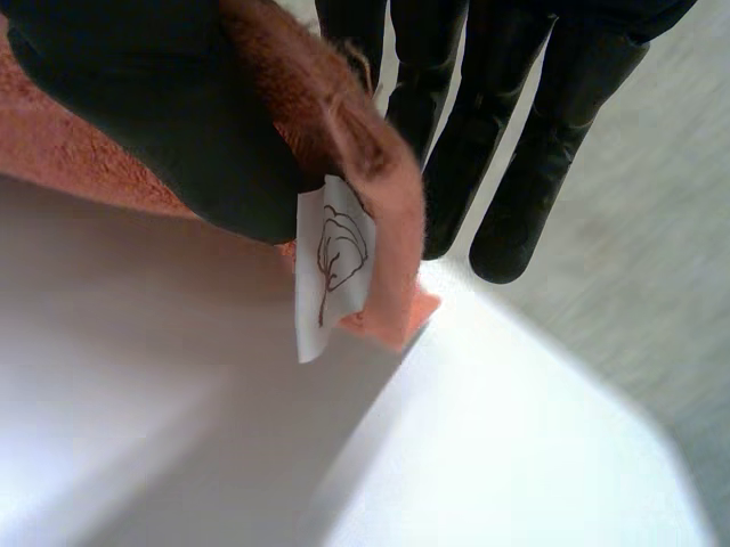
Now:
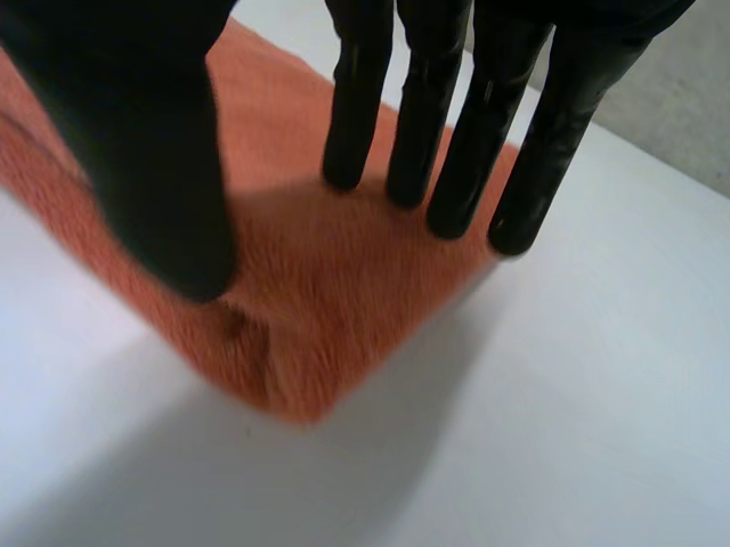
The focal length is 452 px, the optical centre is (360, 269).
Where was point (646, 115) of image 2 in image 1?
[468, 250]
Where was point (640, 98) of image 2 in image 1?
[463, 235]
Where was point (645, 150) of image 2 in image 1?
[467, 280]
